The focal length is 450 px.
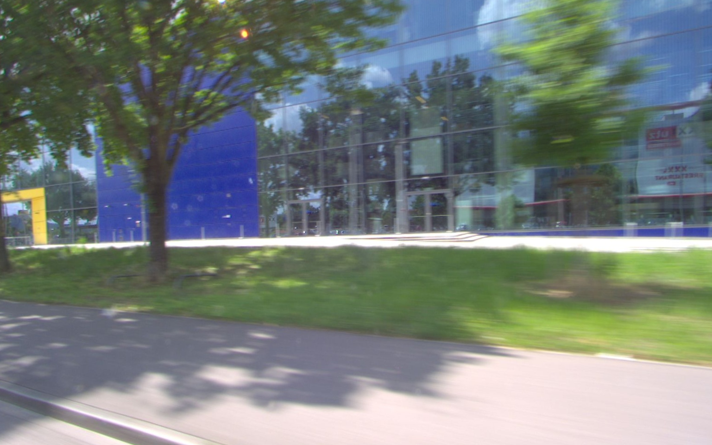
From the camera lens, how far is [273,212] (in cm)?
5208

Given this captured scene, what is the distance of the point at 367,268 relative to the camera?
34.4ft

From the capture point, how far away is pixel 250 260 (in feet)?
47.2

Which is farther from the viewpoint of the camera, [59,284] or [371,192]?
[371,192]

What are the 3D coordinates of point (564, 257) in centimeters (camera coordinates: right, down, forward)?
(459, 75, 1018)

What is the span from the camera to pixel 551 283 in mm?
8153

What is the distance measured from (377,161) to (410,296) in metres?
35.5

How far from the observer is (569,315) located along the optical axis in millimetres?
5804

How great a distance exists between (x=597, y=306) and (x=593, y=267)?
3.11 metres

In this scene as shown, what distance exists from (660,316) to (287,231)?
2501 cm

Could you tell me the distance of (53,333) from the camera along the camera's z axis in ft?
21.6

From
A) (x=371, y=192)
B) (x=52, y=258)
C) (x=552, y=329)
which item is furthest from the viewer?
(x=371, y=192)

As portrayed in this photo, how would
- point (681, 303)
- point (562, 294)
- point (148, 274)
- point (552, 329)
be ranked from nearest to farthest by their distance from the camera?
point (552, 329), point (681, 303), point (562, 294), point (148, 274)

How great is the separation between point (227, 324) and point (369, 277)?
10.5ft

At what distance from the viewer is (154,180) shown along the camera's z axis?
12.0m

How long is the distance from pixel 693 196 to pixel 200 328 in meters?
21.9

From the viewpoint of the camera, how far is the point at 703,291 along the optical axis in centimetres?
719

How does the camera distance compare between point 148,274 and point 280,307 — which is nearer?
point 280,307

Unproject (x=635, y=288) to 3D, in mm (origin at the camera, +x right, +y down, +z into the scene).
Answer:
(4691, 1079, 7802)

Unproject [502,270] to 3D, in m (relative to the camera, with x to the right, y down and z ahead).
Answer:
(2.99, 0.96, 9.41)

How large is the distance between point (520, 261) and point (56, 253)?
1954 cm

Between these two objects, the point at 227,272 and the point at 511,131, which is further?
the point at 227,272

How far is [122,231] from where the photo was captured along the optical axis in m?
36.2
